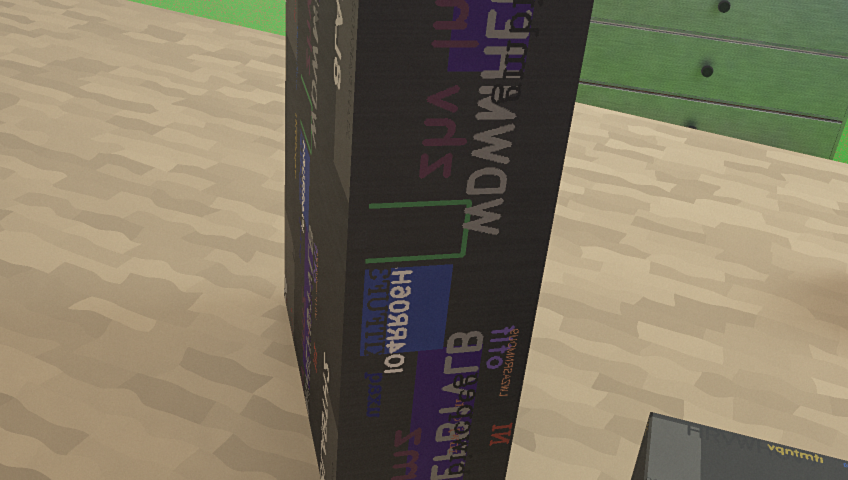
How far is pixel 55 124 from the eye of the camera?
594 millimetres

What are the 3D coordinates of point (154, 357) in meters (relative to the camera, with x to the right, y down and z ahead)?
(-0.122, 0.053, 0.391)

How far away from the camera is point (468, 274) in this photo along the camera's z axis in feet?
0.87

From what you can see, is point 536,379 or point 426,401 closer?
point 426,401

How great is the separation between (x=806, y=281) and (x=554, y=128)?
0.32 m

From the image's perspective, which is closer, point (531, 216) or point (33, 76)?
point (531, 216)

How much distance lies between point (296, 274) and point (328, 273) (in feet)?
0.32

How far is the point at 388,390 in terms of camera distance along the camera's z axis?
28.1cm

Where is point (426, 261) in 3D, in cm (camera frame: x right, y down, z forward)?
(0.1, 0.6, 25.8)

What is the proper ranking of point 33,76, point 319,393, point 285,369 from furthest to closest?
1. point 33,76
2. point 285,369
3. point 319,393

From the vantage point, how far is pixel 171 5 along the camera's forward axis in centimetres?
339.2

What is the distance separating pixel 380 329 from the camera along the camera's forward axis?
267 mm

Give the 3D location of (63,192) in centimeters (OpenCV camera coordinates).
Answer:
(-21.4, -2.8, 51.4)

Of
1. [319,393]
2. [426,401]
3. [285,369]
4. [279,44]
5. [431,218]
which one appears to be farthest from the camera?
[279,44]

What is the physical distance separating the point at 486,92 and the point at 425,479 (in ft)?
0.48

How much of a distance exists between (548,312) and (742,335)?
3.95 inches

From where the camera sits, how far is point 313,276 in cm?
32.4

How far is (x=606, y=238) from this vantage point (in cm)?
52.2

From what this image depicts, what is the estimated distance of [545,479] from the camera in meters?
0.35

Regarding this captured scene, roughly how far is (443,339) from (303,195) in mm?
98

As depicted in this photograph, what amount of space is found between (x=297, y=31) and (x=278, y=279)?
161 millimetres

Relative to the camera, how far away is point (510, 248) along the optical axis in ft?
0.86

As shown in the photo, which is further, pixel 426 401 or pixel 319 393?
pixel 319 393
